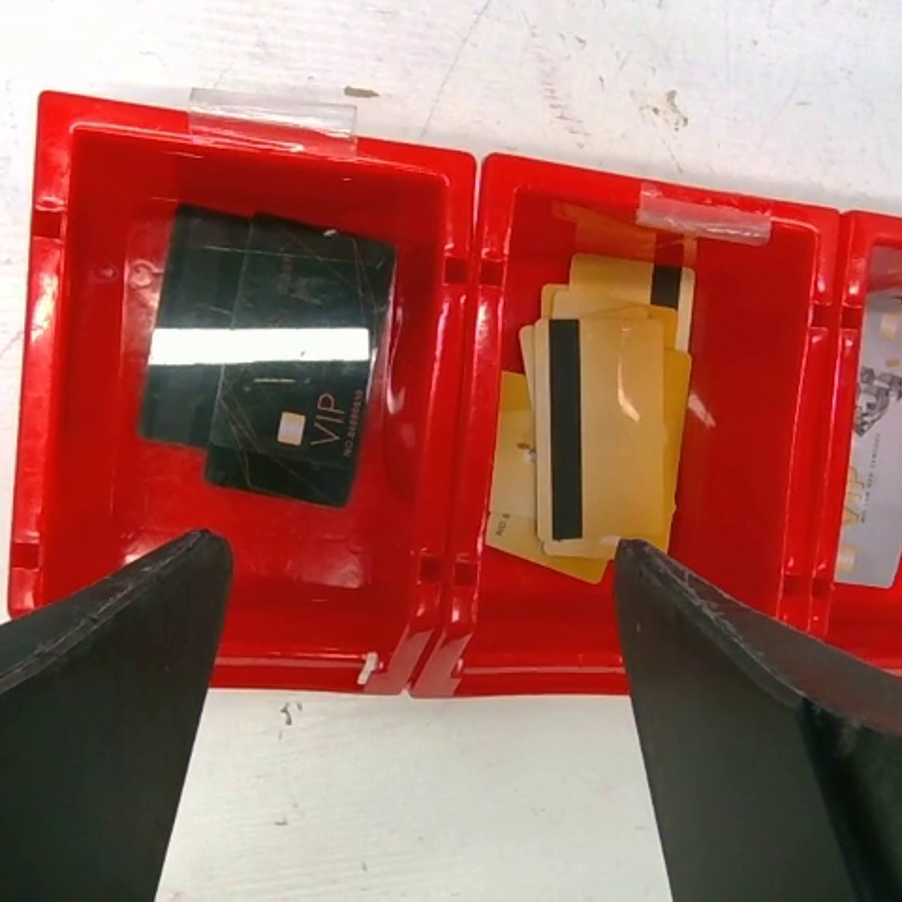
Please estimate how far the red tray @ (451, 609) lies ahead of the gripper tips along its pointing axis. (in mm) Approx. 38 millimetres.
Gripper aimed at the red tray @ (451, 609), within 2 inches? No.
